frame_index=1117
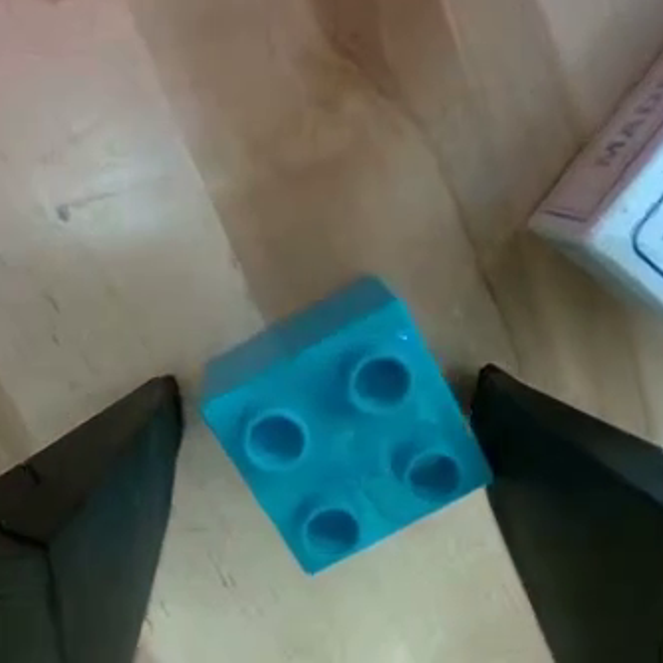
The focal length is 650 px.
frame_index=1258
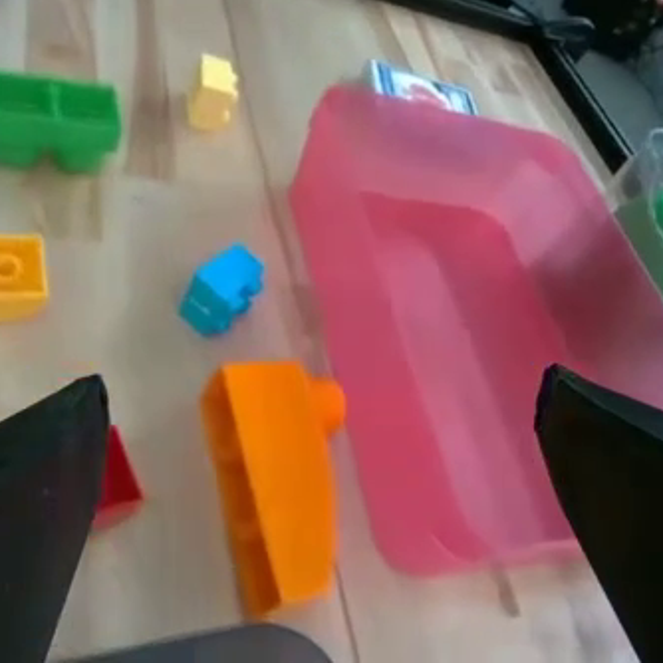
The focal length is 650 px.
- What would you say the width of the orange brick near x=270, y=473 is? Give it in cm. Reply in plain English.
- Maybe 4.7 cm.
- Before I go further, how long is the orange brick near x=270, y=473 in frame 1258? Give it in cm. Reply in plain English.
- 9.2 cm, roughly.
